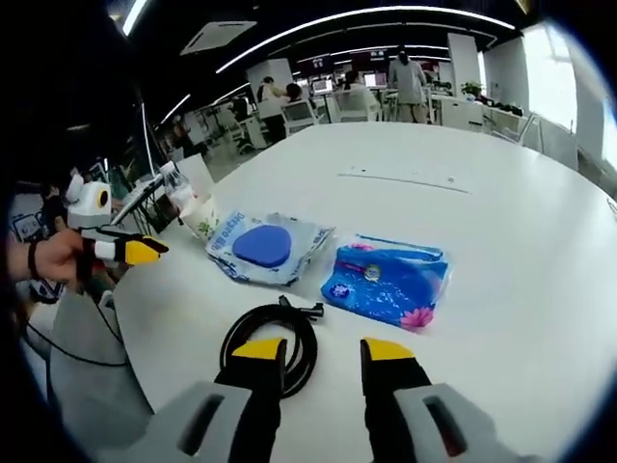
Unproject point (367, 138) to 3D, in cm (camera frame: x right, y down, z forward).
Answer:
(17.5, -36.4, 62.9)

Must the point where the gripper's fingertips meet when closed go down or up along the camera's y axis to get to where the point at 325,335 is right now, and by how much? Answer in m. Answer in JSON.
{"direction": "down", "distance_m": 0.040}

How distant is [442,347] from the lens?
151 mm

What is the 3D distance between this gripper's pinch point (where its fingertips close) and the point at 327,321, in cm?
8.4

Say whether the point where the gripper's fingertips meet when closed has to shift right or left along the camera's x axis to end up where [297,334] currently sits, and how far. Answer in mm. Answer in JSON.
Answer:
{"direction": "left", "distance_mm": 32}

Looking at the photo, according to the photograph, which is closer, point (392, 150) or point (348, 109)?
point (392, 150)

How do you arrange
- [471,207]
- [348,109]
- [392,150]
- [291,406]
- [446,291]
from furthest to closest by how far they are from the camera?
[348,109] → [392,150] → [471,207] → [446,291] → [291,406]

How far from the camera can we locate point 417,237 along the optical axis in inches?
10.27

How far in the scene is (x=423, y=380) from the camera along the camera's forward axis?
0.06 metres

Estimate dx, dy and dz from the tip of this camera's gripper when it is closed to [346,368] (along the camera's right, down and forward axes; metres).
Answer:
(0.016, 0.063, 0.036)

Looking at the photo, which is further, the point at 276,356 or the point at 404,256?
the point at 404,256

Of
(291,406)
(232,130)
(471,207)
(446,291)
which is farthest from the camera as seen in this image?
(232,130)

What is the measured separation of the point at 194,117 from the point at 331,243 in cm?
518.0

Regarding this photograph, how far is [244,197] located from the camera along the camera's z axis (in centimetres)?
48.3

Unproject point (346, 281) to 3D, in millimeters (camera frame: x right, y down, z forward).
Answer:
(33, 44, 229)

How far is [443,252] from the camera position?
232 millimetres

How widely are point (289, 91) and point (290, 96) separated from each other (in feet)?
0.28

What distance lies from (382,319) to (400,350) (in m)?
0.11

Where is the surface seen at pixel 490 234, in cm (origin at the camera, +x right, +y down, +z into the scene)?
(26.2, -1.2, 22.7)

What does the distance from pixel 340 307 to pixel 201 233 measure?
286 mm

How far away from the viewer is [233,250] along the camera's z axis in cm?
31.3

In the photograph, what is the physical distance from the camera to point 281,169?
22.28 inches

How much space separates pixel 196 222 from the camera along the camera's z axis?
0.32m

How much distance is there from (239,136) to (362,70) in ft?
8.88

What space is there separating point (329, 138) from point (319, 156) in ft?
0.69

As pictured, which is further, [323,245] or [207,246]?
[207,246]

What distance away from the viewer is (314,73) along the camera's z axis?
2.59 meters
